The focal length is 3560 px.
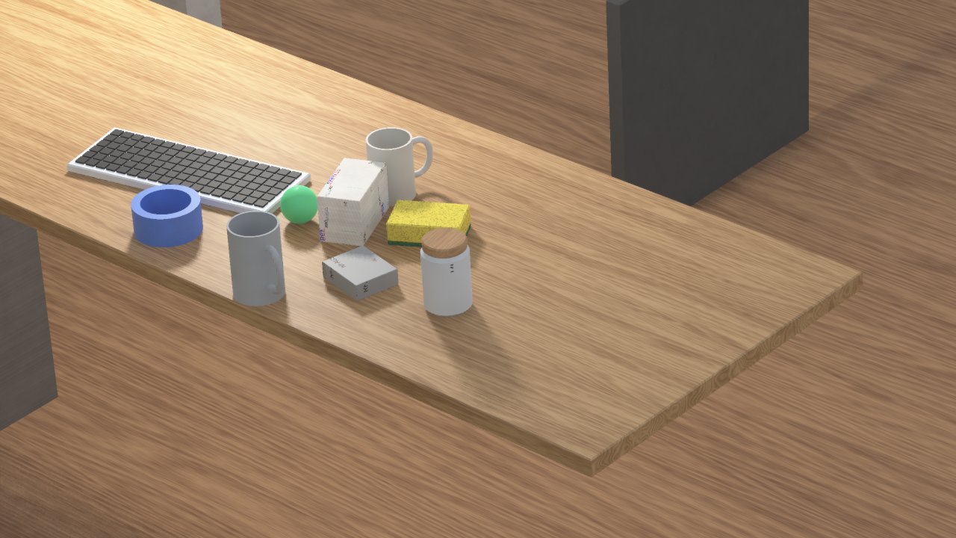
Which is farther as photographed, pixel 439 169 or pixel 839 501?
pixel 839 501

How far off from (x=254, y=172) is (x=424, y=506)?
1.098 m

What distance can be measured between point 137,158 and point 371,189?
43.1 cm

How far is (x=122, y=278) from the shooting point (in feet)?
23.043

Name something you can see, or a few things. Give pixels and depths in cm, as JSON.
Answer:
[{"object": "box", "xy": [360, 273], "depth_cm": 509.5}, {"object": "jar", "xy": [446, 272], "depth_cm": 498.7}]

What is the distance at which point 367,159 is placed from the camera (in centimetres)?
529.7

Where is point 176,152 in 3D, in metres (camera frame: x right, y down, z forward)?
(-0.461, -0.179, 5.451)

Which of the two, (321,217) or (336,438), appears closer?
(321,217)

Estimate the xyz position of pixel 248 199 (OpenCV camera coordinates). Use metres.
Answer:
(-0.343, -0.104, 5.315)

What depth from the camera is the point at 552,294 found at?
5.070 m

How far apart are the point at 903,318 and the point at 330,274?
6.334ft

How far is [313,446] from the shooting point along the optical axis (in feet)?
21.247

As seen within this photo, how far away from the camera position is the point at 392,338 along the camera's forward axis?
499.0cm

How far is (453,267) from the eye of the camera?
4.985 m

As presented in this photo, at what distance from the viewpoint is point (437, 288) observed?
500.3cm

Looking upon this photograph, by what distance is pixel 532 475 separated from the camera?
6.362 metres

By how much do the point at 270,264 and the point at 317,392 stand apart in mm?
1594

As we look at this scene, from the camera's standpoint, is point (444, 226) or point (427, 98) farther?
point (427, 98)
